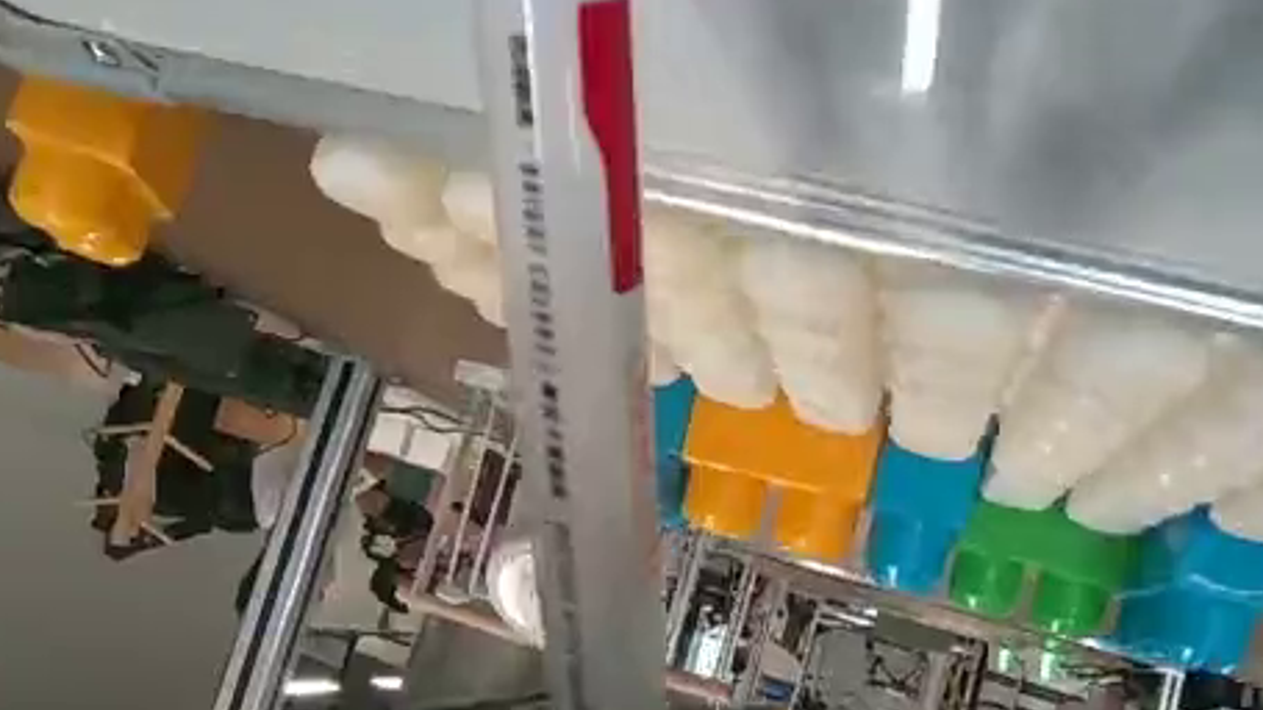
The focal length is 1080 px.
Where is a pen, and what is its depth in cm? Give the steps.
Position in the image: (556, 303)
Edge pixels: (513, 378), (644, 369)
Size in pixels = √((644 - 513)² + (378 - 369)²) = 131 px
Physical size ≈ 1.3 cm
Depth = focal length · physical size / size in pixels = 1080 · 1.3 / 131 = 10.7 cm
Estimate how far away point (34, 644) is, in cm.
355.7
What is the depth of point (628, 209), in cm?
9.8
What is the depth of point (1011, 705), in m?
3.495
